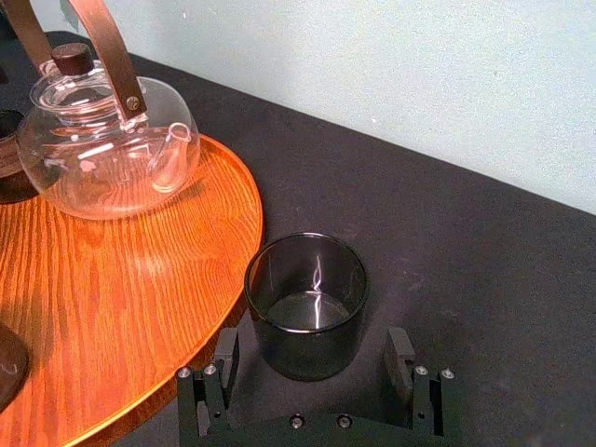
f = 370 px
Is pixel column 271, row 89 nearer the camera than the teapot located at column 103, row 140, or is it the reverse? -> The teapot located at column 103, row 140
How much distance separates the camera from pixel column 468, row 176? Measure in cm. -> 33cm
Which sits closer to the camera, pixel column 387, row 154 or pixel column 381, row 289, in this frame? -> Pixel column 381, row 289
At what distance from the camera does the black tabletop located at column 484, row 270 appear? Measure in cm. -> 26cm
